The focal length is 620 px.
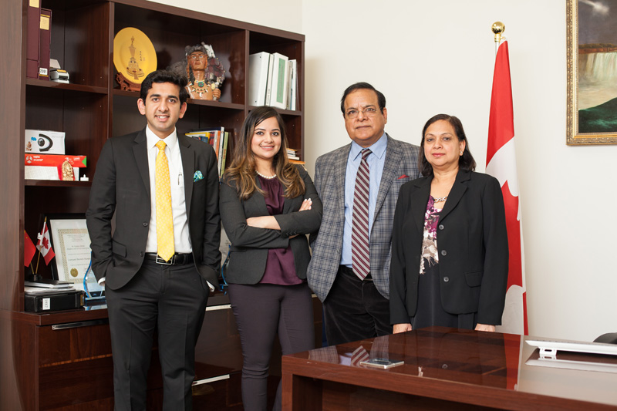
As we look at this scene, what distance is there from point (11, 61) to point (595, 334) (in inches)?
120

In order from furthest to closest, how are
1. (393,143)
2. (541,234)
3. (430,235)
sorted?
1. (541,234)
2. (393,143)
3. (430,235)

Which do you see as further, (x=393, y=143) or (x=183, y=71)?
(x=183, y=71)

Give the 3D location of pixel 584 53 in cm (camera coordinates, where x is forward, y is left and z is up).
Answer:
(314, -139, 77)

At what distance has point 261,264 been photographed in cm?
260

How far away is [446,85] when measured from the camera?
3.71m

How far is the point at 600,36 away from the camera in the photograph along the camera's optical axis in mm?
3094

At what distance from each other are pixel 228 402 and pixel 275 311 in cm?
86

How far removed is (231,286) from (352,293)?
0.52 m

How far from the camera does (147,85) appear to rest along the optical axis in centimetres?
271

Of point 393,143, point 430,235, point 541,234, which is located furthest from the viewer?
point 541,234

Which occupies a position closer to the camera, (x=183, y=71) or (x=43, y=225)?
(x=43, y=225)

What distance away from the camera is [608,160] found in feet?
10.2

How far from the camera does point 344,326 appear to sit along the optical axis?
270cm

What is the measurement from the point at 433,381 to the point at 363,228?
1.41 meters

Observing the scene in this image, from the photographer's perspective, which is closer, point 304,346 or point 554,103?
point 304,346

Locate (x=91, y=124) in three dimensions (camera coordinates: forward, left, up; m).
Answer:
(3.04, 1.06, 0.40)

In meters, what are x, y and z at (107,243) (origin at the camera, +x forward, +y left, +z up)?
(2.59, 0.84, -0.16)

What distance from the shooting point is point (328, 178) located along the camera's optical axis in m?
2.85

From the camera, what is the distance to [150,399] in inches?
114

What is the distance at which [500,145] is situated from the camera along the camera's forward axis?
3182mm

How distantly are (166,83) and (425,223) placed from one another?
1.27 m

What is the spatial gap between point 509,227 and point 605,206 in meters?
0.50
